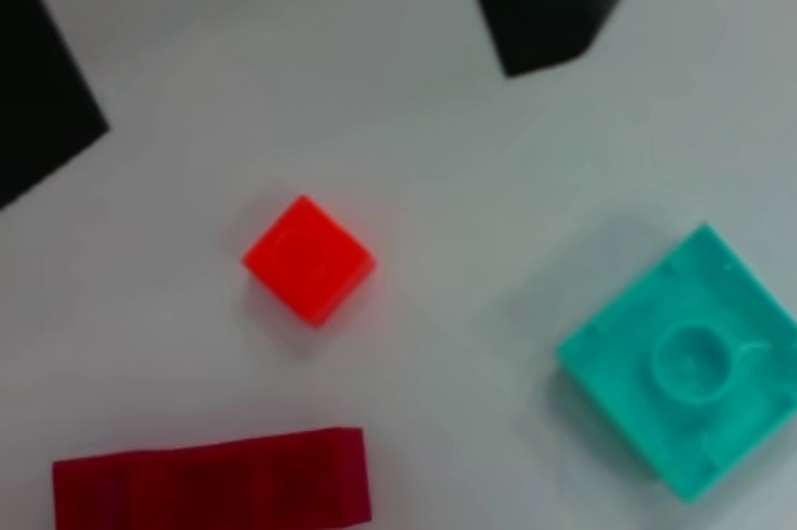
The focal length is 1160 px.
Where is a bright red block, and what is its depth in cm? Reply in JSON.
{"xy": [304, 260], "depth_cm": 18.9}
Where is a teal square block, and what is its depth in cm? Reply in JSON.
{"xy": [698, 365], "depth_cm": 18.4}
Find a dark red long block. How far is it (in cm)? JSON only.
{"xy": [292, 483], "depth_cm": 18.1}
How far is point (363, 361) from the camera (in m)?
0.194
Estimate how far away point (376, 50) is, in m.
0.200
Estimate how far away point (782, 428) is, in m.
0.190
